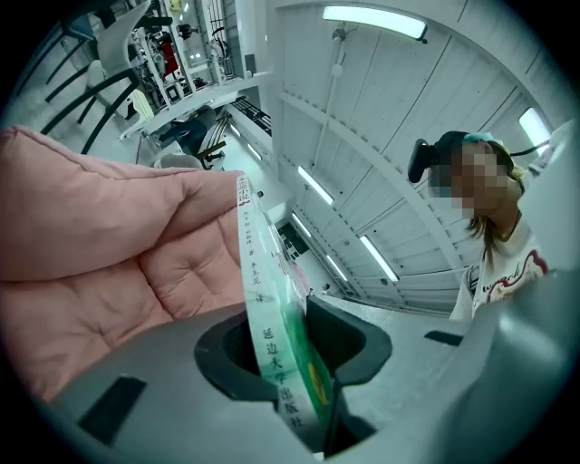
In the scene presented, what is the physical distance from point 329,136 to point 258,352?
3.389 metres

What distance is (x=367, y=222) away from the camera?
3.075 meters

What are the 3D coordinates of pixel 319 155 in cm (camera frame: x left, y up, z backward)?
(-73.4, 195.1, -324.7)

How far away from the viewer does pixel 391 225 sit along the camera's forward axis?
2.421 m

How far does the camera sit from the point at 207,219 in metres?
0.338

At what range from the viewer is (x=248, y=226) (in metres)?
0.100

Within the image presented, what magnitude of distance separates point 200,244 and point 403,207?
2.781 meters

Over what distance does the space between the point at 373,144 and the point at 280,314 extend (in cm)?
267.3

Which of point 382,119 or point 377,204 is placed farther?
point 377,204

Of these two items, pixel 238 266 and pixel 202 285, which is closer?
pixel 202 285

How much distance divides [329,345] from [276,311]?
1.82 inches

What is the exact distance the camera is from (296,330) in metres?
0.074

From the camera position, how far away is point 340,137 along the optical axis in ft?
7.672

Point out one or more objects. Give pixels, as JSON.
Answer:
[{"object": "pink seat", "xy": [100, 245]}]

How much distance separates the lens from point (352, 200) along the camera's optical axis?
3.172m

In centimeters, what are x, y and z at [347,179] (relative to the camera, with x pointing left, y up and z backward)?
(-129.7, 117.1, -291.4)

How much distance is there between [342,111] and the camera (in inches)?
75.05

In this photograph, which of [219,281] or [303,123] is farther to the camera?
[303,123]
